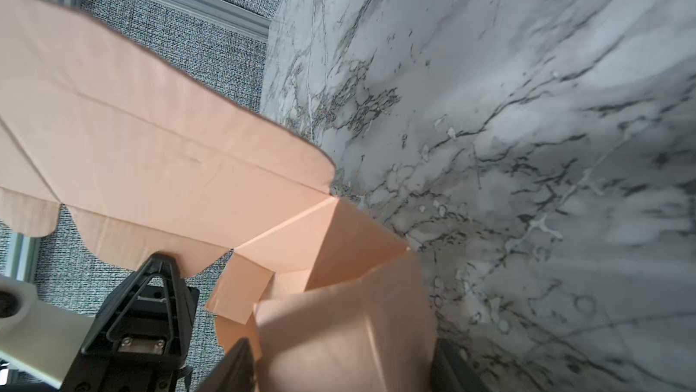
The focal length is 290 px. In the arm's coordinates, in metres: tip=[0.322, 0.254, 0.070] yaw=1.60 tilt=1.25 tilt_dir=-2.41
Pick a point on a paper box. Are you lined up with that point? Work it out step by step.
Paper box: pixel (75, 122)
Where the gripper would land if lowered vertically: (346, 359)
Error right in the picture ≈ -0.024 m
Error up in the picture ≈ 0.070 m
Picture right, in the arm's axes = (cos(yaw), sin(yaw)) = (cos(1.60), sin(1.60)) = (-0.029, 1.000)
Picture up, in the arm's axes = (-sin(yaw), cos(yaw)) = (-1.000, -0.029)
Move = error right × picture right + error up × picture up = -0.024 × (-0.029, 1.000) + 0.070 × (-1.000, -0.029) = (-0.069, -0.026) m
Target = tip + move = (0.322, 0.254) + (-0.069, -0.026) = (0.253, 0.228) m
Length of the move = √((-0.069)² + (-0.026)²) = 0.074 m
Lined up (within 0.02 m)? 0.074 ≥ 0.02, so no
